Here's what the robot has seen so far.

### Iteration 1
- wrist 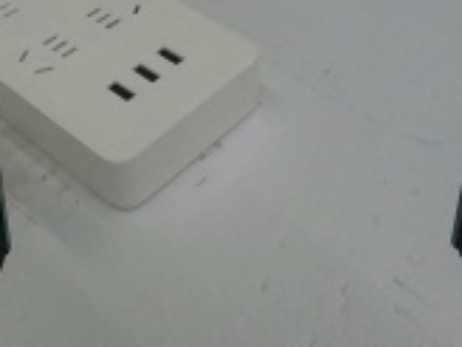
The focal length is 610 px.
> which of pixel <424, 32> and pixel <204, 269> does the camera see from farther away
pixel <424, 32>
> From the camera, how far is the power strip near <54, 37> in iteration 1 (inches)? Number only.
10.3
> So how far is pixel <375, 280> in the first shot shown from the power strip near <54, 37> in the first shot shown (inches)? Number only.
6.5

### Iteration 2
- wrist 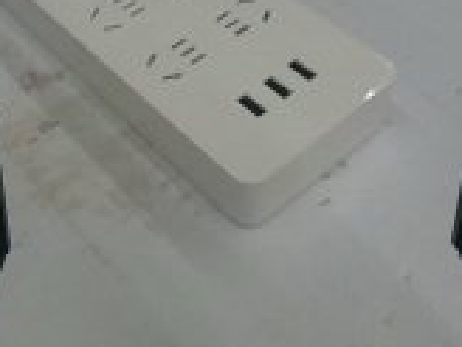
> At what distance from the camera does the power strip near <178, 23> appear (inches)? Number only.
10.6
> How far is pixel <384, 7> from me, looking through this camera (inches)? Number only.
12.6
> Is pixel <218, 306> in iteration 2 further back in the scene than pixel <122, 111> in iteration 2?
nope
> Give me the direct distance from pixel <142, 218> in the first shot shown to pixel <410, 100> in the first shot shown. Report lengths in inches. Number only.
5.3
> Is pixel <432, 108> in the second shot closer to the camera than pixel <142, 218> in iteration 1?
nope
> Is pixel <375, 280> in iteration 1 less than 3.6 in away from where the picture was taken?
nope
